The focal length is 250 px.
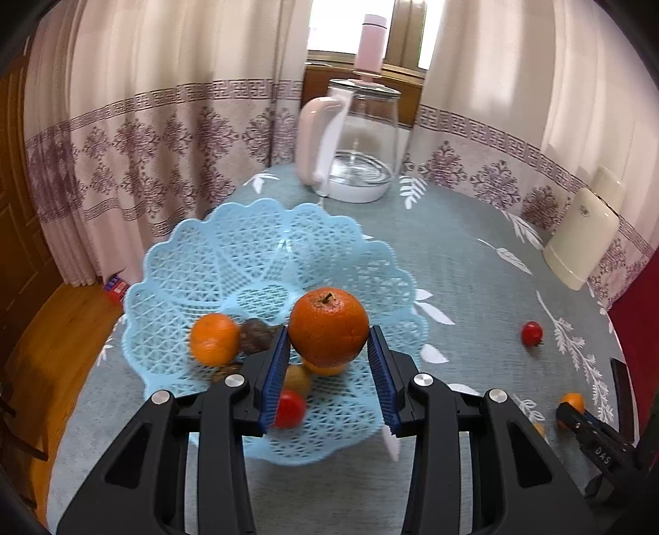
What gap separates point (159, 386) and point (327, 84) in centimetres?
61.8

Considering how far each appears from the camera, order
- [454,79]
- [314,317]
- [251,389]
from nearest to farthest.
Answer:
1. [251,389]
2. [314,317]
3. [454,79]

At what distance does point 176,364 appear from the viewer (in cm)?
14.6

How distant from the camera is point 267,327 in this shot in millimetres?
167

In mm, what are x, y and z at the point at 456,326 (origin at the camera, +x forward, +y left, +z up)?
(234, -134, -59)

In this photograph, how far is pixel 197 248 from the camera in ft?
0.666

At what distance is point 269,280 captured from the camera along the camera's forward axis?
0.781 ft

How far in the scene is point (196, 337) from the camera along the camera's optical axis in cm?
15.2

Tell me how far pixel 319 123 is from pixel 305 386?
297mm

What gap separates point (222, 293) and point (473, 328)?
25.4 centimetres

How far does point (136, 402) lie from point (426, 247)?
36.0 cm

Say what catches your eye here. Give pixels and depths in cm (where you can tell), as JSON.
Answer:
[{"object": "cream jug", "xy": [583, 243]}, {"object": "small red tomato", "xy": [290, 407], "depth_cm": 13.0}, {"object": "light blue lattice basket", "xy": [264, 254], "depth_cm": 24.1}, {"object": "yellowish fruit", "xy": [297, 378], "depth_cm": 15.6}, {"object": "glass kettle", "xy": [354, 147]}, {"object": "dark brown fruit", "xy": [255, 336], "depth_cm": 15.6}]

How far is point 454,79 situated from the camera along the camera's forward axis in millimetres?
360

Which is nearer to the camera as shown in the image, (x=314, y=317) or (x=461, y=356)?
(x=314, y=317)

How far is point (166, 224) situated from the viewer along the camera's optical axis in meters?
0.666

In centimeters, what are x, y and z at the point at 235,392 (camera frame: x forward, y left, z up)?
(7.0, 2.9, -3.9)

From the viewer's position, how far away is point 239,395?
0.071 meters
